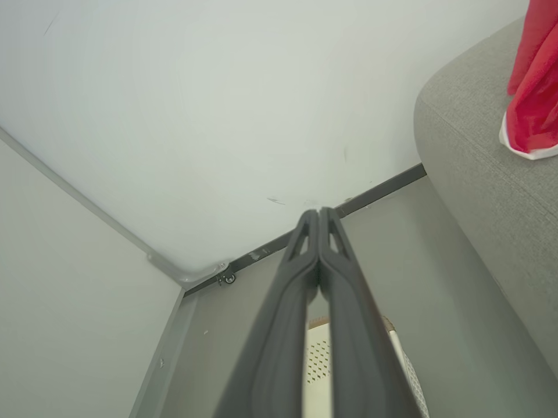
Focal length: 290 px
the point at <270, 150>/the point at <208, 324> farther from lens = point at <208, 324>
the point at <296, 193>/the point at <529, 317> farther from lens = point at <296, 193>
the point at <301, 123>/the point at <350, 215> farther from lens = point at <350, 215>
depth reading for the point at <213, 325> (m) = 0.98
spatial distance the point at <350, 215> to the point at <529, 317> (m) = 0.67
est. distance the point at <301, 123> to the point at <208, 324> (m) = 0.74
